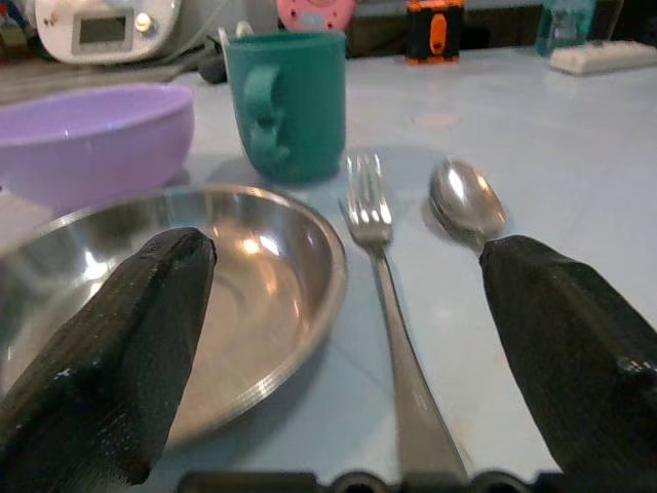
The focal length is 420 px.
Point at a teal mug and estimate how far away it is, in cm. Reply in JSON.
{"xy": [285, 76], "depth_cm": 24.2}
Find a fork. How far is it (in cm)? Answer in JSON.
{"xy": [425, 444], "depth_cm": 13.0}
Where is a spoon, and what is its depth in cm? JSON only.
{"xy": [464, 202], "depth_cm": 22.8}
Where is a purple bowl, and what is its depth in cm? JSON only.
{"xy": [80, 149], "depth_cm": 22.6}
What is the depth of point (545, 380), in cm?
7.4
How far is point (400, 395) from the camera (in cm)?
14.6
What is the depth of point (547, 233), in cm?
22.9
